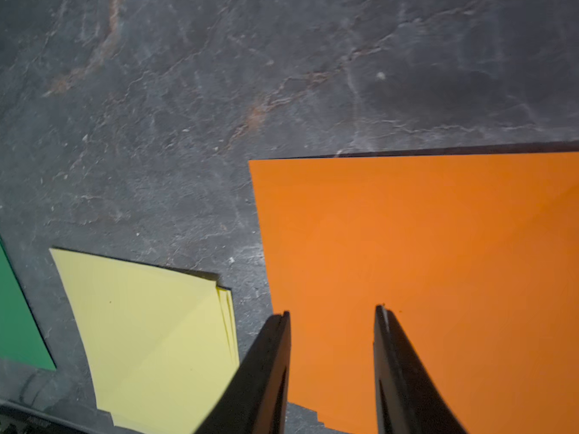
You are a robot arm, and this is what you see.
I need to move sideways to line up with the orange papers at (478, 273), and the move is 3 in right.
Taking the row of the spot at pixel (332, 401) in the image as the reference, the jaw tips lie above it.
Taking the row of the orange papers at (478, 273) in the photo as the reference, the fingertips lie below it.
